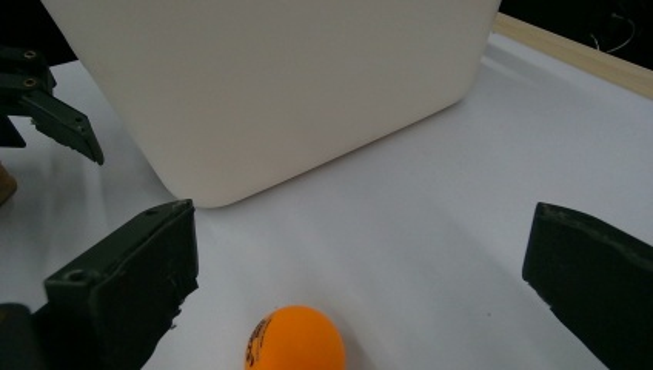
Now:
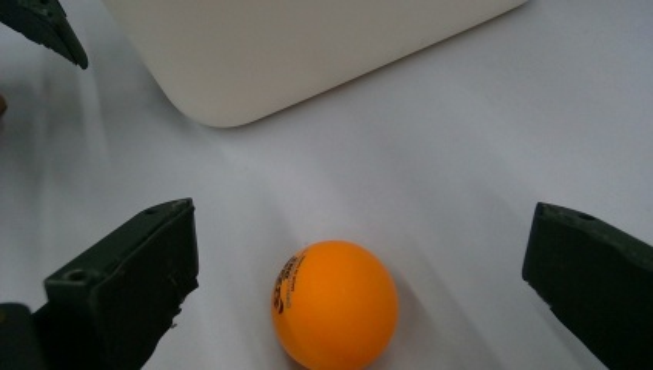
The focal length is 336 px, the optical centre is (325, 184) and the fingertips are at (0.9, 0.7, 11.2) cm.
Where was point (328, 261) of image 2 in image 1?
[290, 323]
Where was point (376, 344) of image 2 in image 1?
out of view
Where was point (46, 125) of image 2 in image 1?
[54, 204]
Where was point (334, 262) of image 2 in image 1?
[295, 323]
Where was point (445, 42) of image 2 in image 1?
[396, 133]
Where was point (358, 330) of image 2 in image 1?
out of view
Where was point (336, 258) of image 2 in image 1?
[296, 320]
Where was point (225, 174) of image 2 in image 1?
[210, 248]
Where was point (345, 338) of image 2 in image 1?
out of view
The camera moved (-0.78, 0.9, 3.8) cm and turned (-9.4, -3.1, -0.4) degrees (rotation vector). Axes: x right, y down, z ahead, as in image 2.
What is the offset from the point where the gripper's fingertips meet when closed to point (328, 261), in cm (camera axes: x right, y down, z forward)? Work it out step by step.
Same point in image 1: (290, 323)
Lens distortion: small
With the camera's turn undone = (290, 323) rotated by (9.4, 3.1, 0.4) degrees = (309, 261)
Parallax in x = 309 - 328 = -19 px
Pixels from centre = 309 - 325 = -16 px
Depth = (focal length × move right - pixels from centre × move ahead) / parallax = (336 × (-0.78) - (-16) × 3.8) / (-19) = (-262.08 - (-60.8)) / (-19) = -201.28 / (-19) = 10.6 cm
Right of the camera = (x - centre x) × depth / focal length = (328 - 325) × 10.6 / 336 = 0.1 cm
Down from the camera = (y - centre y) × depth / focal length = (261 - 184) × 10.6 / 336 = 2.4 cm
From the fingertips = (right, down, depth) - fingertips = (0.1, 2.4, 10.6) - (0.9, 0.7, 11.2) = (-0.8, 1.7, -0.6) cm
Is that point where the fingertips would close? maybe
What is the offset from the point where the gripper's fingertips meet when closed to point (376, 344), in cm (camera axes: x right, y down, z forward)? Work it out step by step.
Same point in image 1: out of view, so can't triangulate
Depth ≈ 9.7 cm
Right of the camera = (x - centre x) × depth / focal length = (376 - 325) × 9.7 / 336 = 1.5 cm
Down from the camera = (y - centre y) × depth / focal length = (344 - 184) × 9.7 / 336 = 4.6 cm
From the fingertips = (right, down, depth) - fingertips = (1.5, 4.6, 9.7) - (0.9, 0.7, 11.2) = (0.6, 3.9, -1.5) cm
Is that point where the fingertips would close? no
